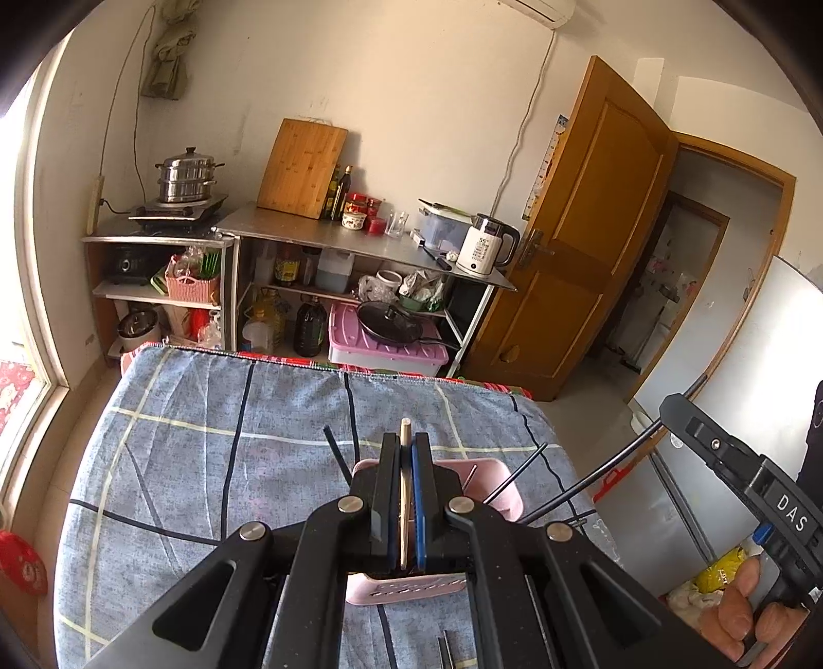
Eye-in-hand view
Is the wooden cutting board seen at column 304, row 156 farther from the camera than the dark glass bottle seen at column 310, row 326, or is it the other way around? the dark glass bottle
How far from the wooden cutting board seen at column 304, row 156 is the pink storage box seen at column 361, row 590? 1.479 m
